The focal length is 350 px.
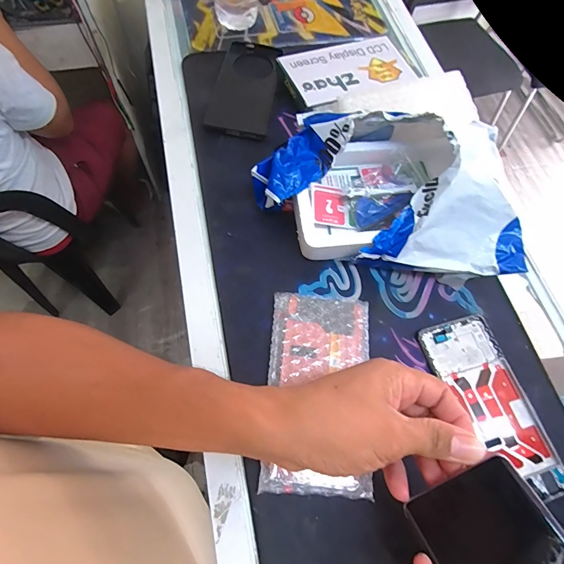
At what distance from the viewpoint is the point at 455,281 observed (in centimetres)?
35.8

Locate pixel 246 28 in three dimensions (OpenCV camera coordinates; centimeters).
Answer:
(-5.2, -37.1, 51.6)

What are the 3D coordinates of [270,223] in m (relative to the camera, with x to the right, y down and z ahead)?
(-0.012, -0.064, 0.387)

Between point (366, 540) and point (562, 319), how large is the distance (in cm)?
29.7

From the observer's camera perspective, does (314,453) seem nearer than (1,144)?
Yes

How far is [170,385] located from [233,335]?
0.107m

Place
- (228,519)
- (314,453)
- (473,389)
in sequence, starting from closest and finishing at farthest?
(314,453) < (228,519) < (473,389)

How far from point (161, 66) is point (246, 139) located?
0.166 meters

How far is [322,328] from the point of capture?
0.332 metres

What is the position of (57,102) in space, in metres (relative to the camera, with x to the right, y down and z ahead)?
(-0.537, -0.429, 0.843)

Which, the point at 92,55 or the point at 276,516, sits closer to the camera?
the point at 276,516

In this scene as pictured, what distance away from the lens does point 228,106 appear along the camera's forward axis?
1.449 feet

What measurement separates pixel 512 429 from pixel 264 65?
0.520 metres

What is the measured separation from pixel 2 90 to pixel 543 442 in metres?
1.013

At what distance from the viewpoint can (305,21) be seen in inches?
21.15

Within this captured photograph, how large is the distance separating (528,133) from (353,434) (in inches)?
93.82

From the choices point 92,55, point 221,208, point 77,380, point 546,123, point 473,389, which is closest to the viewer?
point 77,380

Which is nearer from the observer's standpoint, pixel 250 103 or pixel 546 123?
pixel 250 103

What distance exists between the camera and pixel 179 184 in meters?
0.395

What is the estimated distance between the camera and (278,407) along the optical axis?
21.6 cm

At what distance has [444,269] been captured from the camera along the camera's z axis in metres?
0.353

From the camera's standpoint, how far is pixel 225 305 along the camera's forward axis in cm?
34.6

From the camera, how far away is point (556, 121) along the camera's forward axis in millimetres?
1879
